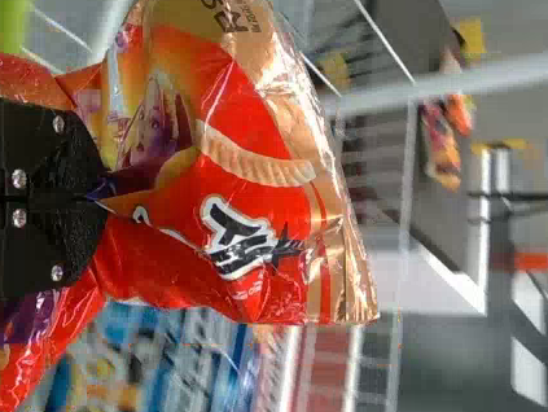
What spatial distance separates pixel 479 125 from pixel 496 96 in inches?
6.93

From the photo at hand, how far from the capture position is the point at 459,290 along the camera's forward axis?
1836 millimetres

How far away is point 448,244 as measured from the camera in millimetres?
1402

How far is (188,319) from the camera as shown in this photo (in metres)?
0.426

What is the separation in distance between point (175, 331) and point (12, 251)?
12.35 inches

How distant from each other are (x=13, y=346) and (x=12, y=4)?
236 mm

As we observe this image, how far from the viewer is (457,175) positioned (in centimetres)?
127.9

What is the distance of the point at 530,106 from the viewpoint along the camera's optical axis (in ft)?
6.513

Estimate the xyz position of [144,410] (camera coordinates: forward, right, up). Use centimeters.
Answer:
(41.9, -10.6, -16.7)

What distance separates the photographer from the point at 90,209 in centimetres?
15.4

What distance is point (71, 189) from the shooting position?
0.492 feet

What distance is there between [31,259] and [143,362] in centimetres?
32.0

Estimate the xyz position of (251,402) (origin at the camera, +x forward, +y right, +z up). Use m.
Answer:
(0.423, -0.018, -0.162)

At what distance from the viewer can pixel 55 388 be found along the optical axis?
43.8 centimetres

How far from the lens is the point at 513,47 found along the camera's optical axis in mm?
1808

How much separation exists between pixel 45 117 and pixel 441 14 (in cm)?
157.1

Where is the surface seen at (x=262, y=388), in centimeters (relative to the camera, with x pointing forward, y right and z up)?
(43.0, -1.0, -15.3)

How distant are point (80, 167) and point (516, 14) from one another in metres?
1.907
